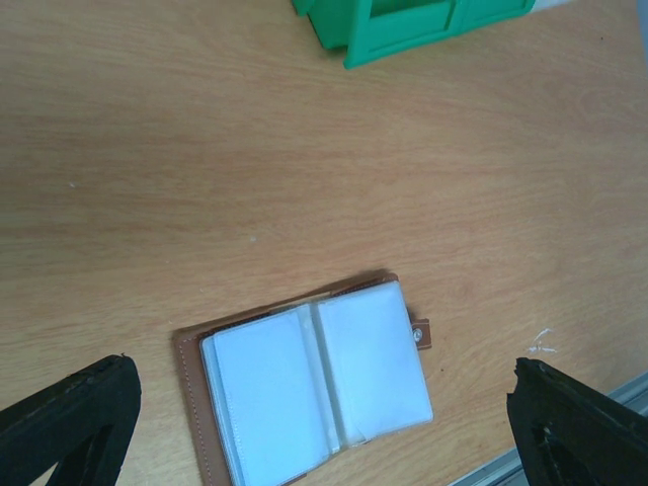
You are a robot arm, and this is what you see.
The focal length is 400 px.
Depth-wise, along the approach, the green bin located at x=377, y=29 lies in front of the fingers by 9 in.
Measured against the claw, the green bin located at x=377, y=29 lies right.
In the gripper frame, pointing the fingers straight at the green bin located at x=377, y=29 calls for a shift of 1 in right and 3 in up.
